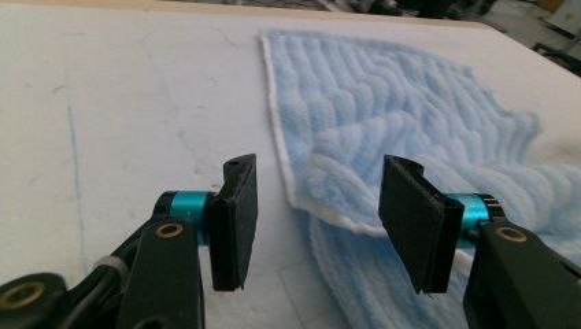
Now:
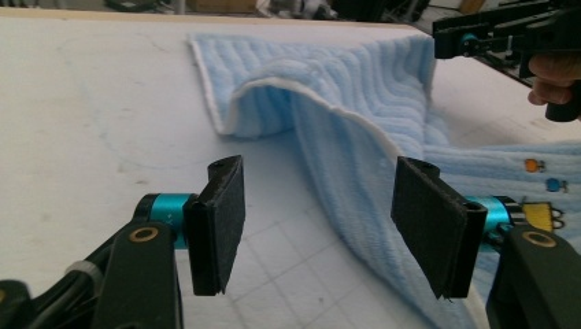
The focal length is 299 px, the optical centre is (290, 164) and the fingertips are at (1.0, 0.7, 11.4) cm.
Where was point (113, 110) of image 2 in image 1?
[189, 107]
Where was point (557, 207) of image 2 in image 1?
out of view
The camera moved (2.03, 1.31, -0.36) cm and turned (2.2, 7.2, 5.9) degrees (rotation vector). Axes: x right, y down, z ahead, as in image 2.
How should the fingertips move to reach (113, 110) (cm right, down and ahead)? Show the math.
Match in image 1: (189, 107)
Lens distortion: small
With the camera's turn undone = (189, 107) rotated by (-2.2, -7.2, -5.9) degrees = (141, 129)
Disparity in x = 141 − 113 = 28 px
Pixels from centre = 141 − 290 = -149 px
Depth = (focal length × move right − pixels from centre × move ahead) / disparity = (299 × 2.03 − (-149) × (-0.36)) / 28 = (606.97 − 53.64) / 28 = 553.33 / 28 = 19.8 cm
Right of the camera ≈ -11.9 cm
Down from the camera ≈ -3.6 cm
Offset = (right, down, depth) − fingertips = (-11.9, -3.6, 19.8) − (1.0, 0.7, 11.4) = (-12.9, -4.3, 8.4) cm
If I closed now, would that point be between the fingertips? no
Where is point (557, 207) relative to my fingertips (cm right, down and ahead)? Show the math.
Match in image 1: out of view, so can't triangulate
Depth by eye ≈ 16.0 cm
Right of the camera = (x − centre x) × depth / focal length = (557 − 290) × 16.0 / 299 = 14.3 cm
Down from the camera = (y − centre y) × depth / focal length = (207 − 164) × 16.0 / 299 = 2.3 cm
Offset = (right, down, depth) − fingertips = (14.3, 2.3, 16.0) − (1.0, 0.7, 11.4) = (13.3, 1.6, 4.6) cm
If I closed now, would that point be between the fingertips? no
